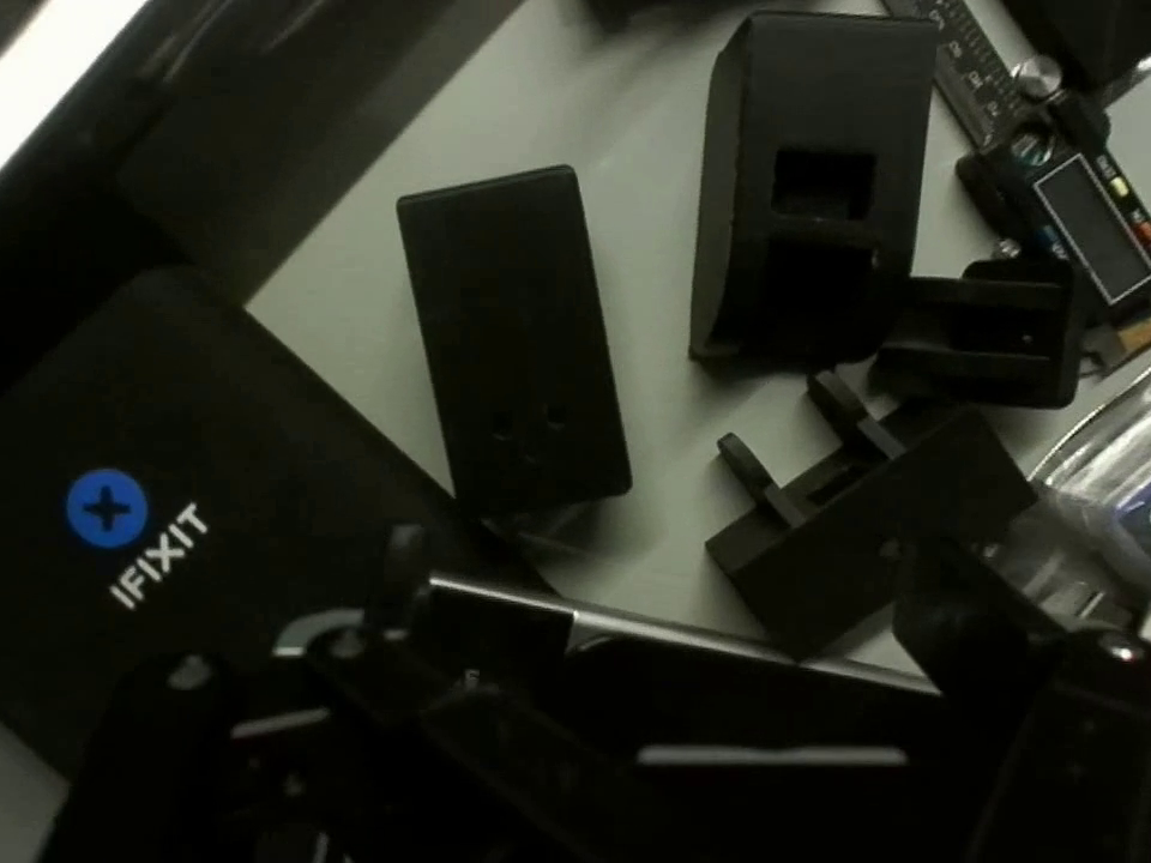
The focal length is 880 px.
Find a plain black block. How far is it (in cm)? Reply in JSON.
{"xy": [512, 337], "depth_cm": 21.5}
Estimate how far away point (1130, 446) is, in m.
0.242
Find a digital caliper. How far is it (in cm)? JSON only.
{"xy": [1098, 229], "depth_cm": 24.0}
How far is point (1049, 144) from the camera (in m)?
0.239
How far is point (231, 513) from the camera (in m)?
0.234
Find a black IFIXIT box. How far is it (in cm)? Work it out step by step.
Pixel: (91, 514)
Edges: (39, 752), (349, 405)
Apparent size = √((349 − 39)² + (752 − 405)²) = 465 px
Physical size ≈ 12.8 cm
Distance from the camera = focal length × physical size ÷ apparent size = 880 × 12.8 ÷ 465 = 24.2 cm
